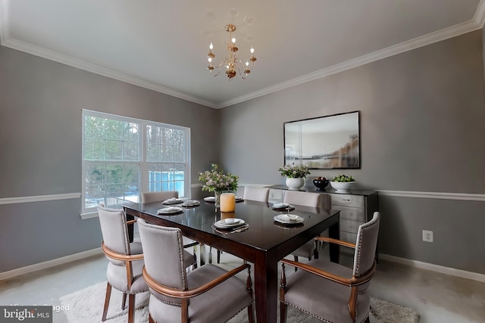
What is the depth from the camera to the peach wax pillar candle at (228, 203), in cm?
199.3
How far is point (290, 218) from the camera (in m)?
1.61
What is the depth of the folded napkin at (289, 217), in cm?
162.8
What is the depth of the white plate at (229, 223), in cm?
151.8
